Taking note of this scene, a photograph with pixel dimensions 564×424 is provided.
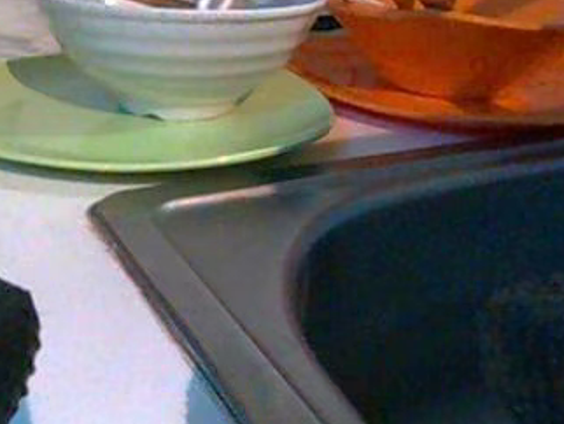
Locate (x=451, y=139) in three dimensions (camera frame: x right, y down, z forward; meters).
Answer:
(0.093, -0.040, 0.405)

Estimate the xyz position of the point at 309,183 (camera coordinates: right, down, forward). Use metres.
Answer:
(0.012, -0.013, 0.336)

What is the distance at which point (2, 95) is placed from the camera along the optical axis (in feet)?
1.33

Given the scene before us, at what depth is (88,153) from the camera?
13.43 inches

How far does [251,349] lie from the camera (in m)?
0.22

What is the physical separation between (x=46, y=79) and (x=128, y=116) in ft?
0.28

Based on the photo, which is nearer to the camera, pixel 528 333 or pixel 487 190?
pixel 528 333

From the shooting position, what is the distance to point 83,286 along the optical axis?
245 millimetres

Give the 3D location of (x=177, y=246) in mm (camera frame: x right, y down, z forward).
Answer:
(-41, 13, 272)

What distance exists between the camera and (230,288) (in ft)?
0.82

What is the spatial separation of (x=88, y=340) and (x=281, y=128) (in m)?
0.19

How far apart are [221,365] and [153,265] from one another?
62 millimetres

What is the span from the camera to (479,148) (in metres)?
0.40

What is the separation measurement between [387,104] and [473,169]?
0.08m

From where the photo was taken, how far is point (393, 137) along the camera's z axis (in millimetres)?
401

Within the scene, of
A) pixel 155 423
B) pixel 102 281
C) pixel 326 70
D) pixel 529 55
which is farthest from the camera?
pixel 326 70

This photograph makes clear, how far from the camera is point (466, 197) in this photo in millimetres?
366

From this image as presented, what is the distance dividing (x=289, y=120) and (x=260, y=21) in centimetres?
6.5

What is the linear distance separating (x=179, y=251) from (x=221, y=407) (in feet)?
0.29

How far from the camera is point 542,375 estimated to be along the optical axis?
0.294ft

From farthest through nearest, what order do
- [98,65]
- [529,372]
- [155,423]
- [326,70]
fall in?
[326,70] > [98,65] > [155,423] > [529,372]

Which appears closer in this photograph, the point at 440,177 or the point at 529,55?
the point at 440,177
